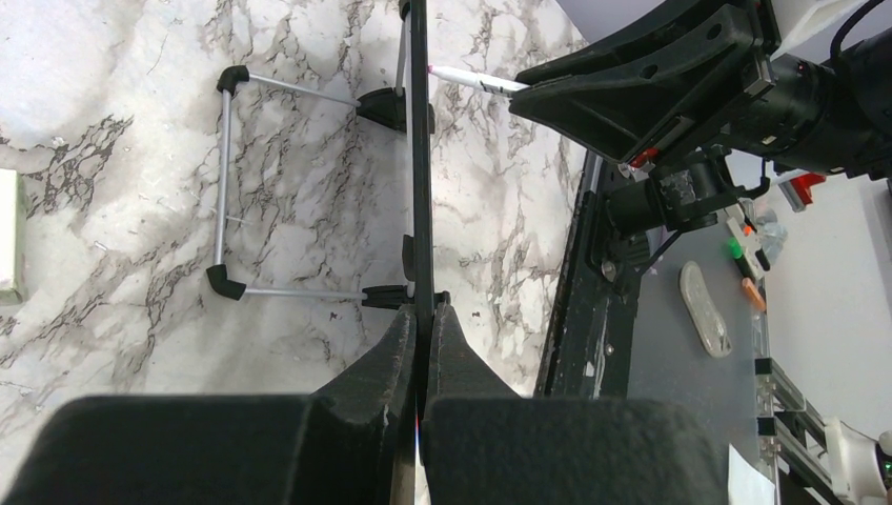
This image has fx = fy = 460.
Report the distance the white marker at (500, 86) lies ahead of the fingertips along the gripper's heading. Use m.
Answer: About 0.167 m.
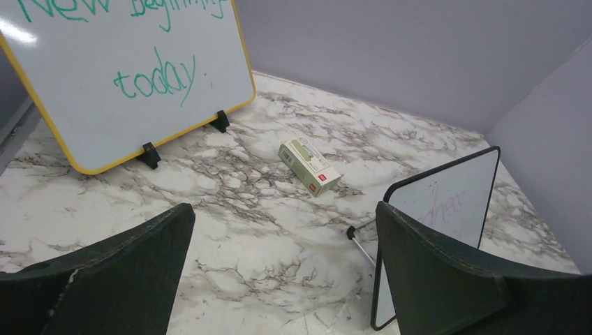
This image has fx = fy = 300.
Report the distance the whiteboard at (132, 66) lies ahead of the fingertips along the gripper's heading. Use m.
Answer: About 0.300 m.
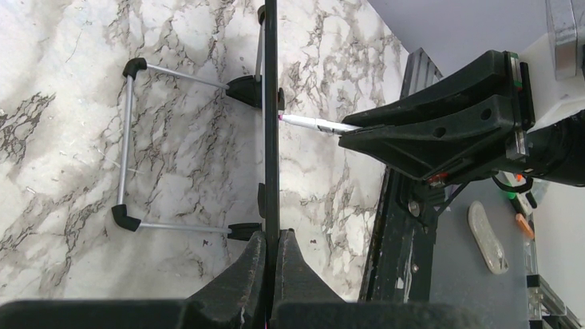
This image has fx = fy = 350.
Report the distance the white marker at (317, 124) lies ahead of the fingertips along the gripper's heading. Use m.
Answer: About 0.147 m.
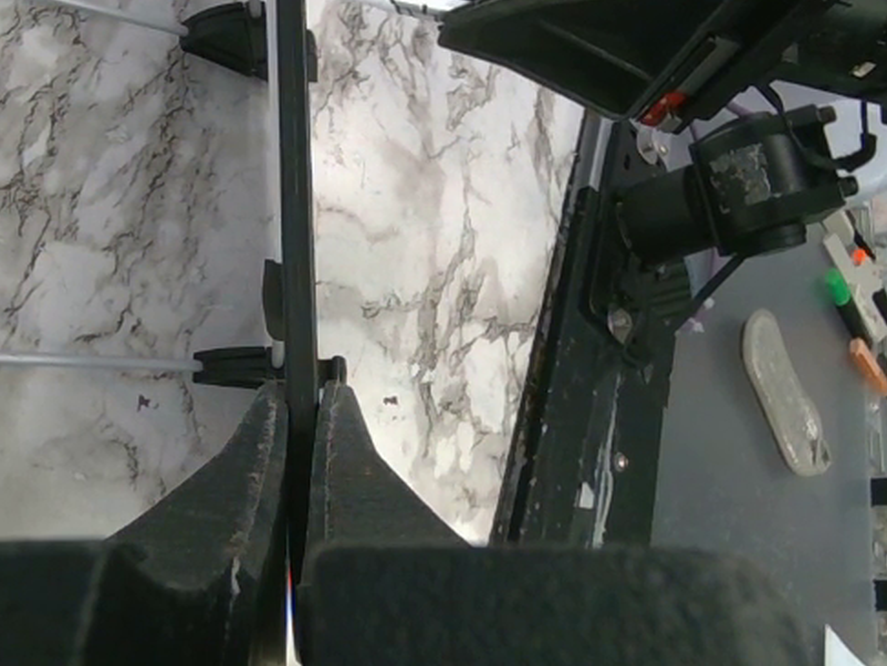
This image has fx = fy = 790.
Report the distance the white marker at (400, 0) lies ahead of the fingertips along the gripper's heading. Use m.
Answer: About 0.195 m.
